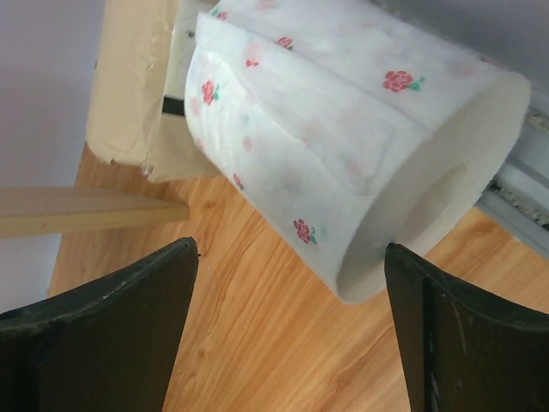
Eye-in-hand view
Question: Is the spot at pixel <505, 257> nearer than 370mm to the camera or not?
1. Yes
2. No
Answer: 1.

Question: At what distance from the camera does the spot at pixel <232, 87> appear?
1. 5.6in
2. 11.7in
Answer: 1.

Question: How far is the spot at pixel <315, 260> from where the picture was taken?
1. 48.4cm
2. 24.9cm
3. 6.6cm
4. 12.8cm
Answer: 4.

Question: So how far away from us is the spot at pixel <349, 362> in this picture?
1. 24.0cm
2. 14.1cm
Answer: 1.

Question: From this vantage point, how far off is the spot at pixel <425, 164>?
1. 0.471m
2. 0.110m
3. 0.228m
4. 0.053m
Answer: 2.

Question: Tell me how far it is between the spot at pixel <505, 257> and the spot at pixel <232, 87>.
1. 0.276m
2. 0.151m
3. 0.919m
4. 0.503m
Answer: 2.

